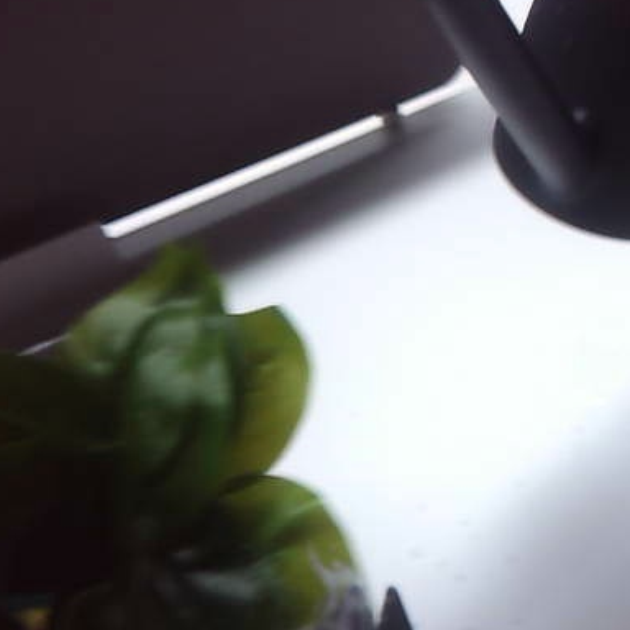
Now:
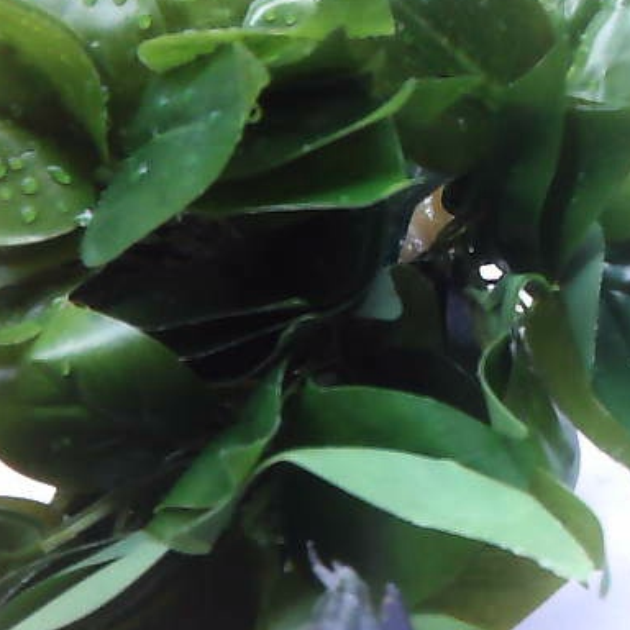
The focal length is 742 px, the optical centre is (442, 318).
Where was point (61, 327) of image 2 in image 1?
out of view
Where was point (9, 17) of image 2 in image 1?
out of view
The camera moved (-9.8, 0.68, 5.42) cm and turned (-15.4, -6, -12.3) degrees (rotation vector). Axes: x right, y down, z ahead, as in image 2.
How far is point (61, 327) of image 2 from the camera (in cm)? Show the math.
In image 1: out of view, so can't triangulate
Depth ≈ 14.7 cm
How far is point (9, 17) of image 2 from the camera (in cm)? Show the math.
In image 1: out of view, so can't triangulate
Depth ≈ 14.1 cm
